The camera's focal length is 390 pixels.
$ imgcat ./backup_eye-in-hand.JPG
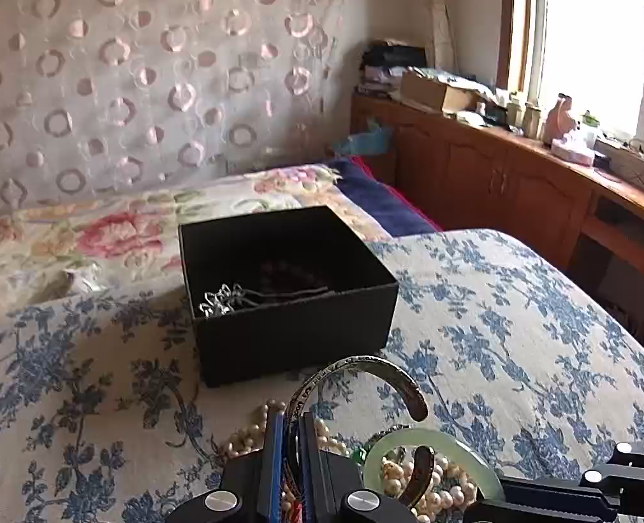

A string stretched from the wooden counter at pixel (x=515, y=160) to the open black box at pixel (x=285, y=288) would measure 4.4 feet.
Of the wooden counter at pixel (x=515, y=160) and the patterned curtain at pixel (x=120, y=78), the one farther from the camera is the patterned curtain.
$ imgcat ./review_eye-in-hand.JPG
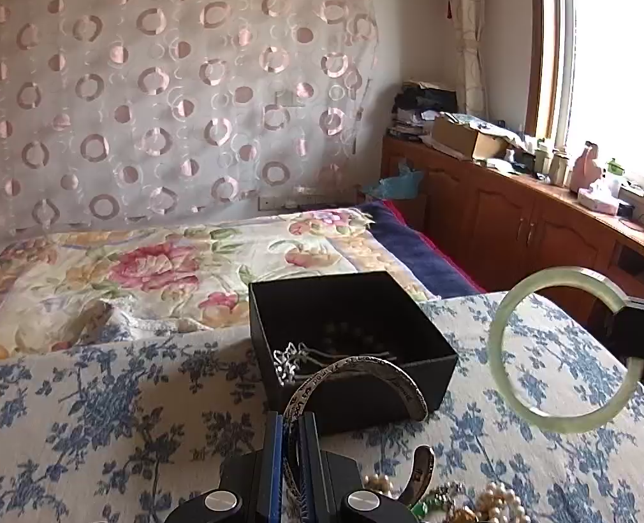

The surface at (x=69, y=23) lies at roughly 4.5 feet from the camera.
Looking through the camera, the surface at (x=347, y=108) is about 6.9 feet away.
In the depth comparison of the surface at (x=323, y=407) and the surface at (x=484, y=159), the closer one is the surface at (x=323, y=407).
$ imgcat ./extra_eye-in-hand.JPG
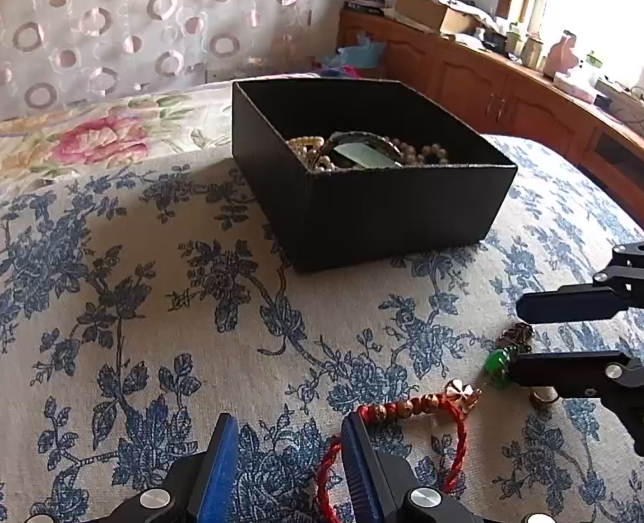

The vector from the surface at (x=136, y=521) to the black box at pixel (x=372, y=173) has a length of 0.5 feet.
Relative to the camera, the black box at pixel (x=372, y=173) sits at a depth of 0.5 feet.
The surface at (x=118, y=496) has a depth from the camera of 0.3 feet.
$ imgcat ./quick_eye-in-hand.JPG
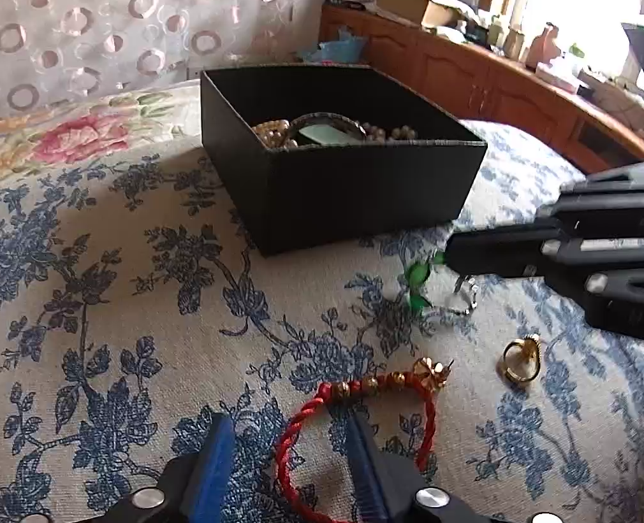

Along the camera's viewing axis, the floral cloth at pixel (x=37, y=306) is 0.5 feet out.
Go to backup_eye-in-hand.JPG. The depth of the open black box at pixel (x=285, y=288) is 1.0 feet.
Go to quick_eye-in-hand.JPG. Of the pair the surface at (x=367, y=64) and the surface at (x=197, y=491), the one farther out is the surface at (x=367, y=64).
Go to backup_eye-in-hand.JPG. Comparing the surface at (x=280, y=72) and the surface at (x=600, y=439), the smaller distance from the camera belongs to the surface at (x=600, y=439).
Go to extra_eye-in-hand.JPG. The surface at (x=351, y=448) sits 0.3 feet from the camera.
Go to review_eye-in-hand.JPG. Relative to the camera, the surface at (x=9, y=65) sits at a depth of 4.2 feet.
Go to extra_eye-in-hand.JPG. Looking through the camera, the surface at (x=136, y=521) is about 0.2 feet away.
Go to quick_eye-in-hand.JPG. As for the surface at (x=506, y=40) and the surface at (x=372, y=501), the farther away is the surface at (x=506, y=40).
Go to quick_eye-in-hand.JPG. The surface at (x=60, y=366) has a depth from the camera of 0.4 feet.
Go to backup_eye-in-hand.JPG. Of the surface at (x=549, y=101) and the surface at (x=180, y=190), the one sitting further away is the surface at (x=549, y=101).
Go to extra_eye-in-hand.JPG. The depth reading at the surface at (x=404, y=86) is 0.9 feet.
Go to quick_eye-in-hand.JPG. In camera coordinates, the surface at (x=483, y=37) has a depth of 4.9 feet.
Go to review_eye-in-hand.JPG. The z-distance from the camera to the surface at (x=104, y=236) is 4.0 feet.
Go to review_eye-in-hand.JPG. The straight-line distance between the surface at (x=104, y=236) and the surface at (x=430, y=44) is 6.9 feet.
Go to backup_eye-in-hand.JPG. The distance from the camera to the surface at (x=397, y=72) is 6.3 feet.
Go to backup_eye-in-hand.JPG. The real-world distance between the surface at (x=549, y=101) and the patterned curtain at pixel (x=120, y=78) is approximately 6.9 feet.
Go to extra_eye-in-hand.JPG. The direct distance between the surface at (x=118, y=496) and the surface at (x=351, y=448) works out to 0.3 feet.
